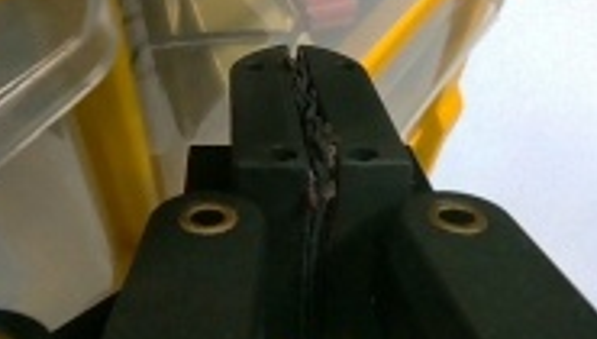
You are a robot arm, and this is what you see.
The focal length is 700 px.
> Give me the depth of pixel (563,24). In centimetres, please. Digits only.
44.6
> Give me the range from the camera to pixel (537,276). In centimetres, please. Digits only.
7.0
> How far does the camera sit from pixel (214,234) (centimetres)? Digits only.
7.2
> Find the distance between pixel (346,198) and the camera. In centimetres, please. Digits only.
8.3
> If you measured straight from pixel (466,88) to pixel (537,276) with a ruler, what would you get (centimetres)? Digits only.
35.9
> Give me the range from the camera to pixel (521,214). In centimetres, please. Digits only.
37.8
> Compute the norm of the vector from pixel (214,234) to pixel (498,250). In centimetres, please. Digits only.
2.8
